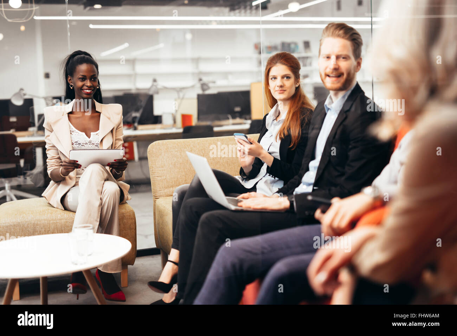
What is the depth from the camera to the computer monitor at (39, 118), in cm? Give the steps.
Opposite edges: (30, 107), (43, 130)
Physical size parallel to the image plane ≈ 23.9 cm
Size in the image = sqrt((43 - 30)^2 + (130 - 107)^2) = 26 px
Focal length ≈ 410 px
Depth = focal length * physical size / size in the image = 410 * 23.9 / 26 = 376.9 cm
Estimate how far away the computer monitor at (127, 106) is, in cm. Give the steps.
Opposite edges: (124, 94), (124, 118)
Physical size parallel to the image plane ≈ 22.0 cm
Size in the image = 118 - 94 = 24 px
Depth = focal length * physical size / size in the image = 410 * 22.0 / 24 = 375.8 cm
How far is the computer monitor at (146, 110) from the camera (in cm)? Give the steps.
Opposite edges: (148, 94), (150, 124)
Physical size parallel to the image plane ≈ 27.2 cm
Size in the image = sqrt((150 - 148)^2 + (124 - 94)^2) = 30 px
Depth = focal length * physical size / size in the image = 410 * 27.2 / 30 = 371.7 cm
